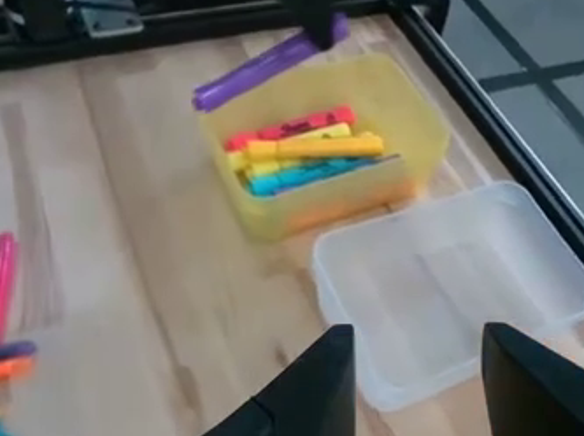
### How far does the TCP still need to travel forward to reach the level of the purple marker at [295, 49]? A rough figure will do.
32 cm

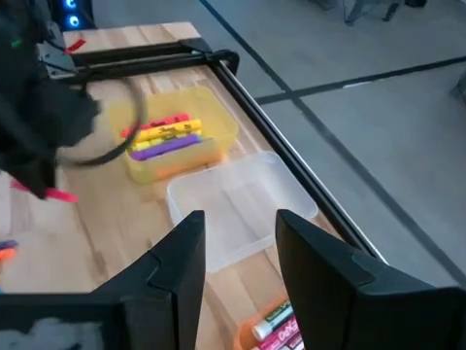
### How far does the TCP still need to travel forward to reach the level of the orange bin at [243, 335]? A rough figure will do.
19 cm

